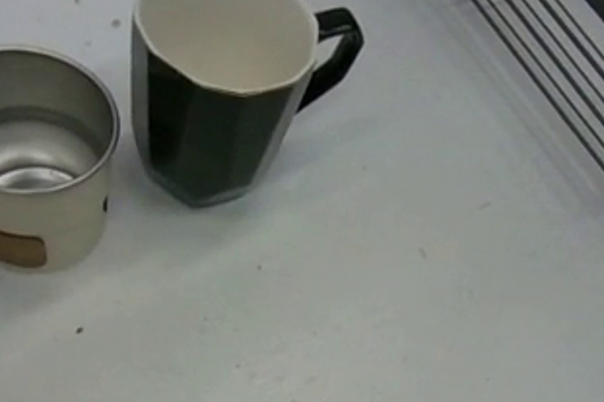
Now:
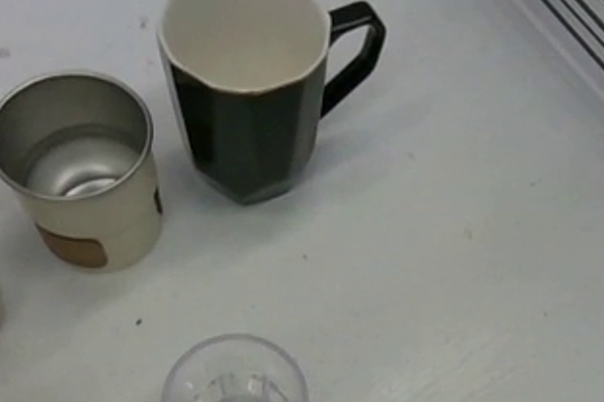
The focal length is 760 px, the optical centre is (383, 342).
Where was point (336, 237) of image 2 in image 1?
[292, 249]
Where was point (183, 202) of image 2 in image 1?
[125, 200]
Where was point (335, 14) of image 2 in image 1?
[319, 18]
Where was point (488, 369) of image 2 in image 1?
[445, 392]
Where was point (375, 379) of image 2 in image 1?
[335, 400]
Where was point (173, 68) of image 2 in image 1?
[151, 58]
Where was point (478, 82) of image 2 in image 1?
[428, 100]
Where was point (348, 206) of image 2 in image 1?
[303, 217]
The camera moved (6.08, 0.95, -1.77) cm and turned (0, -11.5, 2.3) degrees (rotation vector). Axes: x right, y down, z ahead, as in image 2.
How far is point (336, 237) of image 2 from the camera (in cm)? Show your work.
In image 1: (292, 249)
Lens distortion: small
With the camera's turn undone = (292, 249) rotated by (0, 11.5, -2.3) degrees = (441, 250)
Shift in x = 441 - 336 = 105 px
Pixels from centre = 441 - 383 = 58 px
Depth = (focal length * move right - pixels from centre * move ahead) / shift = (760 * 6.08 - 58 * (-1.77)) / 105 = (4620.8 - (-102.66)) / 105 = 4723.46 / 105 = 45.0 cm
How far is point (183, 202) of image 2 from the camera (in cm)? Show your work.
In image 1: (125, 200)
Lens distortion: small
With the camera's turn undone = (125, 200) rotated by (0, 11.5, -2.3) degrees = (281, 214)
Shift in x = 281 - 183 = 98 px
Pixels from centre = 281 - 383 = -102 px
Depth = (focal length * move right - pixels from centre * move ahead) / shift = (760 * 6.08 - (-102) * (-1.77)) / 98 = (4620.8 - 180.54) / 98 = 4440.26 / 98 = 45.3 cm
